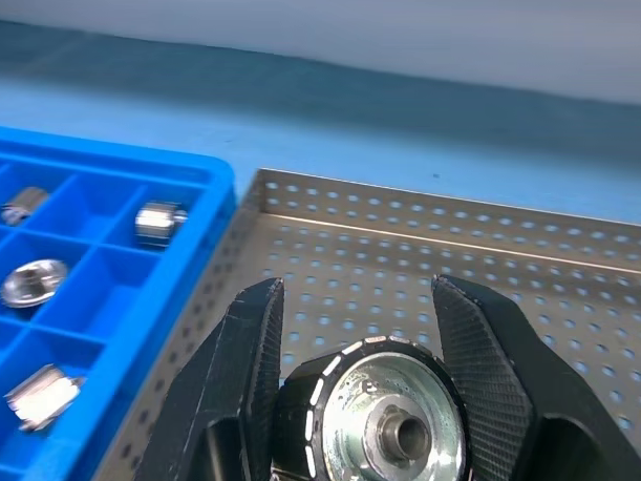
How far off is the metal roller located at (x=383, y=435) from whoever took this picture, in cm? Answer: I'd say 6.9 centimeters.
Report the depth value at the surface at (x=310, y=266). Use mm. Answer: The camera is 294 millimeters from the surface at (x=310, y=266).
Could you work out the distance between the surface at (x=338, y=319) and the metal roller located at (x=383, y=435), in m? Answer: Straight line: 0.198 meters.
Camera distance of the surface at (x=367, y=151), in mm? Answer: Somewhere near 390 millimeters.
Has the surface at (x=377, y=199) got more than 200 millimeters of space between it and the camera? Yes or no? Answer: yes
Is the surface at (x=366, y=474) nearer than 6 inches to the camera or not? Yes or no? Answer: yes
